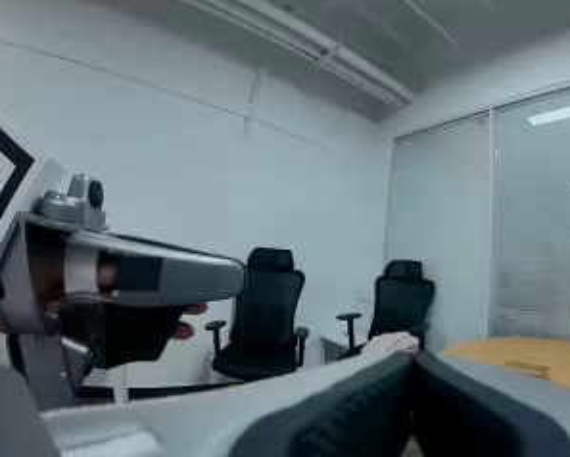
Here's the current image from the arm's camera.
Input: Looking at this photo, what's the depth of the table near x=567, y=369? (Unit: metres) No need to be exact.
Output: ~0.7 m
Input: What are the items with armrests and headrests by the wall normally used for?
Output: They are normally used for sitting on, usually at a desk.
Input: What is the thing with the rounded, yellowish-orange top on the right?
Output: It looks like a round table.
Input: What's the 3D distance the table near x=567, y=369 to the surface at x=285, y=24? (Unit: metres) No need to be exact.
Output: ~2.8 m
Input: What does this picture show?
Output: It shows an office-like room with white walls and frosted or blind-covered glass panels, seen past dark gripper jaws, with a hand in a grey device on the left and furniture in the background.
